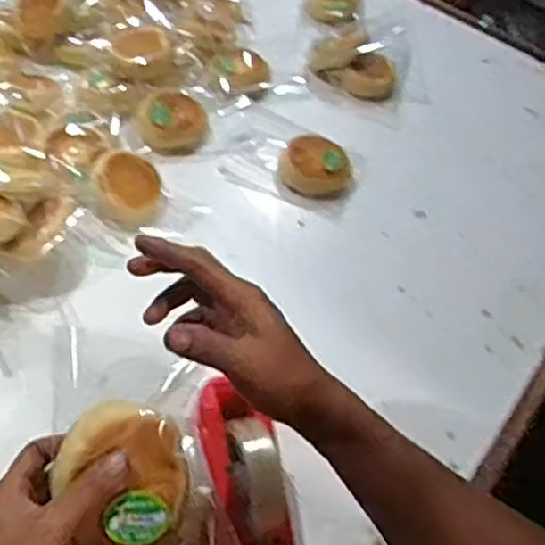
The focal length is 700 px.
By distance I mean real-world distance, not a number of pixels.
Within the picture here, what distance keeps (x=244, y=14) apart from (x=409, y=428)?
72.6 cm

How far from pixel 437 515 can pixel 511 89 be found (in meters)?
0.880

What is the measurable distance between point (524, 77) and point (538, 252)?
0.399 m

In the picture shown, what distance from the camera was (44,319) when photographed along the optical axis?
29.61 inches

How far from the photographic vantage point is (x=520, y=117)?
113.7cm

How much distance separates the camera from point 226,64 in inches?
40.30

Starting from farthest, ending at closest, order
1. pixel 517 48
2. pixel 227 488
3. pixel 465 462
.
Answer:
1. pixel 517 48
2. pixel 465 462
3. pixel 227 488

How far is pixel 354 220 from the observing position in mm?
928

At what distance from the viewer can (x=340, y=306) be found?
86.5 cm

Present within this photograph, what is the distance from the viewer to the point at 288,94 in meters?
1.040

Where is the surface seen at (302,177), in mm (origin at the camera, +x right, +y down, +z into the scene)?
(39, -127, 935)

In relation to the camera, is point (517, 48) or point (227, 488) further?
point (517, 48)

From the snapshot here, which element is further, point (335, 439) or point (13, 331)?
point (13, 331)

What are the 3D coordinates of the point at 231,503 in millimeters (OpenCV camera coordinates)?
(-36, 192, 610)

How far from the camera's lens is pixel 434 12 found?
4.086ft

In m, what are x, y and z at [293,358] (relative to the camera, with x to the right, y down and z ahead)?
(0.013, 0.054, 0.463)

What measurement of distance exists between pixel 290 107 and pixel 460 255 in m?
0.320

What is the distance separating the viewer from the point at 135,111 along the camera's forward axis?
0.941 m

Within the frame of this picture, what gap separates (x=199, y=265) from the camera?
1.512 ft

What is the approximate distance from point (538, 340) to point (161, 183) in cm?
48.8

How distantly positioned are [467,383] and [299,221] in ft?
0.914

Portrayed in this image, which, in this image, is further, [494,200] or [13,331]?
[494,200]

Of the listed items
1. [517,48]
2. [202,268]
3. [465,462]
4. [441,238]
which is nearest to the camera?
[202,268]
